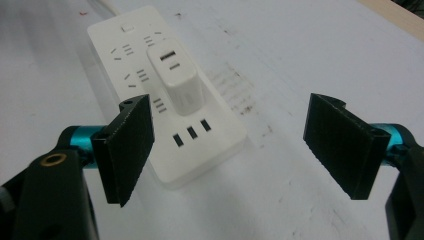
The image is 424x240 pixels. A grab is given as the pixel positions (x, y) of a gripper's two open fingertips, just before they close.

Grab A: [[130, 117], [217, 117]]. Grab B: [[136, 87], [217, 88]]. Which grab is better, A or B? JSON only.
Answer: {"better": "B", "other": "slips"}

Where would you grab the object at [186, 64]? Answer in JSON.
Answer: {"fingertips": [[150, 98], [200, 71]]}

